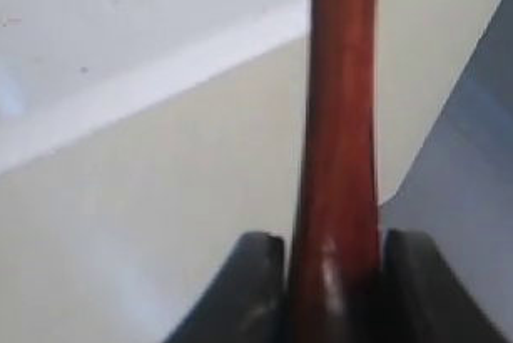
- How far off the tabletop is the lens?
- about 0.203 m
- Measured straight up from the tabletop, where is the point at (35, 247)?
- about 0.000 m
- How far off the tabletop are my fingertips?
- about 0.176 m
